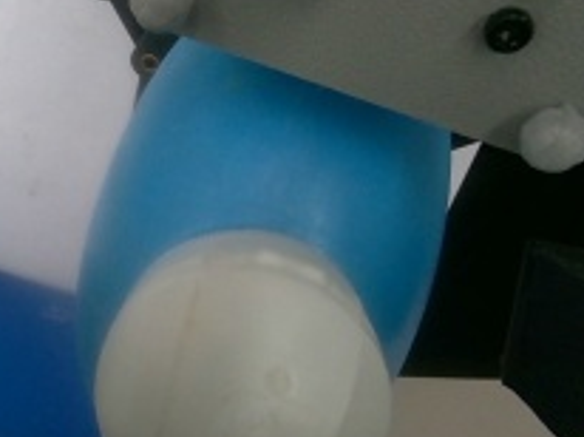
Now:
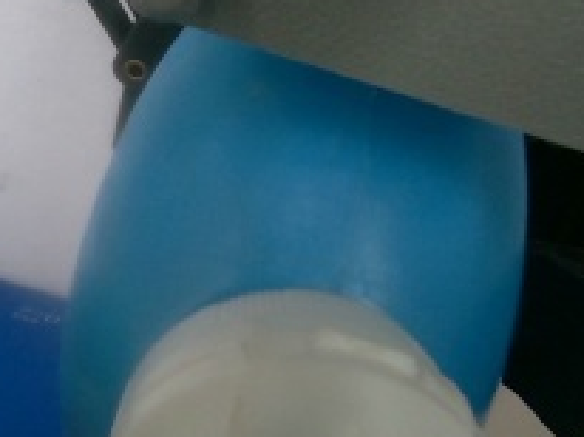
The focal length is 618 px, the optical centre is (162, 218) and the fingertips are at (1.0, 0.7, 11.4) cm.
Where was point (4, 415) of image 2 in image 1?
[36, 406]
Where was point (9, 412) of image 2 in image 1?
[42, 404]
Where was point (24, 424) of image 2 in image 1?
[55, 414]
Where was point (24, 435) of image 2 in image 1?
[55, 424]
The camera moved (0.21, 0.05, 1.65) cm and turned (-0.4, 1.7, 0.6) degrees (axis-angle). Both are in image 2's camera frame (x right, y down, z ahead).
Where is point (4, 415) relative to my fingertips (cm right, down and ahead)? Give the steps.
In image 1: (36, 406)
Lens distortion: small
Without the rotation = (36, 406) rotated by (0.4, -1.7, -0.6) degrees = (19, 404)
Shift in x = 19 − 4 = 15 px
Pixels from centre = 19 − 162 = -143 px
Depth = (focal length × move right − pixels from centre × move ahead) / shift = (618 × 0.21 − (-143) × 1.65) / 15 = (129.78 − (-235.95)) / 15 = 365.73 / 15 = 24.4 cm
Right of the camera = (x − centre x) × depth / focal length = (4 − 162) × 24.4 / 618 = -6.2 cm
Down from the camera = (y − centre y) × depth / focal length = (415 − 218) × 24.4 / 618 = 7.8 cm
From the fingertips = (right, down, depth) − fingertips = (-6.2, 7.8, 24.4) − (1.0, 0.7, 11.4) = (-7.2, 7.1, 13.0) cm
Between the fingers? no
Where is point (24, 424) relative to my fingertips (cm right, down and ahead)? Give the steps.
In image 1: (55, 414)
Lens distortion: small
Without the rotation = (55, 414) rotated by (0.4, -1.7, -0.6) degrees = (38, 412)
Shift in x = 38 − 24 = 14 px
Pixels from centre = 38 − 162 = -124 px
Depth = (focal length × move right − pixels from centre × move ahead) / shift = (618 × 0.21 − (-124) × 1.65) / 14 = (129.78 − (-204.6)) / 14 = 334.38 / 14 = 23.9 cm
Right of the camera = (x − centre x) × depth / focal length = (24 − 162) × 23.9 / 618 = -5.3 cm
Down from the camera = (y − centre y) × depth / focal length = (424 − 218) × 23.9 / 618 = 8.0 cm
From the fingertips = (right, down, depth) − fingertips = (-5.3, 8.0, 23.9) − (1.0, 0.7, 11.4) = (-6.3, 7.3, 12.5) cm
Between the fingers? no
